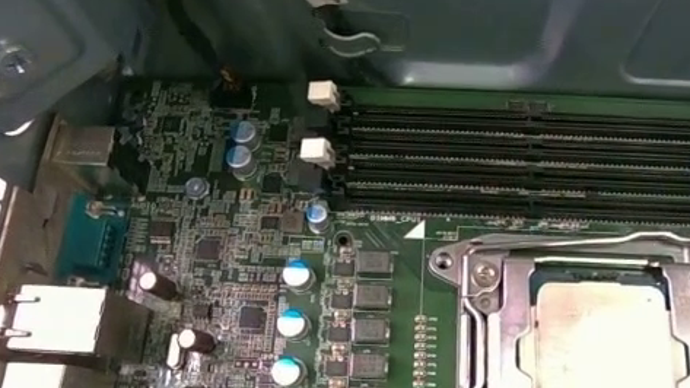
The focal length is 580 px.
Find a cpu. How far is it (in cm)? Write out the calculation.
Pixel: (603, 361)
Edges: (520, 359), (674, 359)
Span in pixels = 674 - 520 = 154 px
Physical span ≈ 4.5 cm
Depth = focal length * physical span / span in pixels = 580 * 4.5 / 154 = 16.9 cm
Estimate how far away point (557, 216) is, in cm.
18.7
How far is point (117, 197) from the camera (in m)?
0.188
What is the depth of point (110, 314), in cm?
15.4
